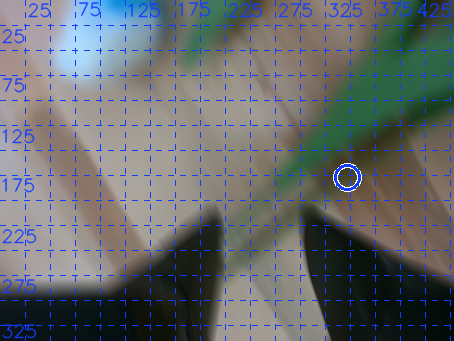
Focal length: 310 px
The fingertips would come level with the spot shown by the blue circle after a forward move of twenty millimetres.
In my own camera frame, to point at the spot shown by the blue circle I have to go up.
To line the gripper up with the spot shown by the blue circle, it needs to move thirty-six millimetres to the right.
